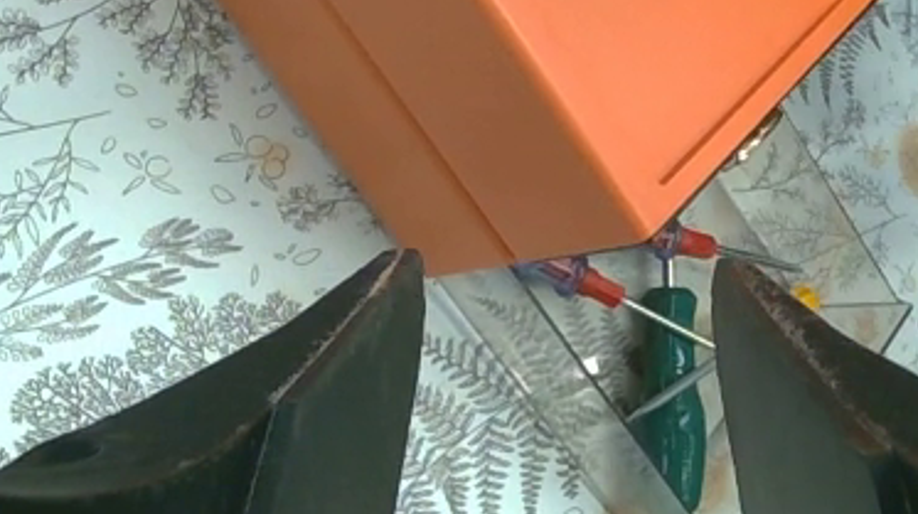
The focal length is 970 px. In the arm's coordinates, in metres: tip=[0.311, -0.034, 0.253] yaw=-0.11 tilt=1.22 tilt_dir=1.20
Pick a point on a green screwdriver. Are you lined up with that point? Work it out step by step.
Green screwdriver: pixel (673, 431)
Going straight down, the gripper lands at: (190, 353)
Error right in the picture ≈ 0.194 m
Error up in the picture ≈ -0.027 m
Picture right, in the arm's axes = (cos(yaw), sin(yaw)) = (cos(-0.11), sin(-0.11)) = (0.994, -0.110)
Picture up, in the arm's axes = (-sin(yaw), cos(yaw)) = (0.110, 0.994)
Move = error right × picture right + error up × picture up = 0.194 × (0.994, -0.110) + (-0.027) × (0.110, 0.994) = (0.190, -0.048) m
Goal = tip + move = (0.311, -0.034) + (0.190, -0.048) = (0.501, -0.082) m
Distance to move = √(0.190² + (-0.048)²) = 0.196 m
Lined up (within 0.02 m)? 0.196 ≥ 0.02, so no
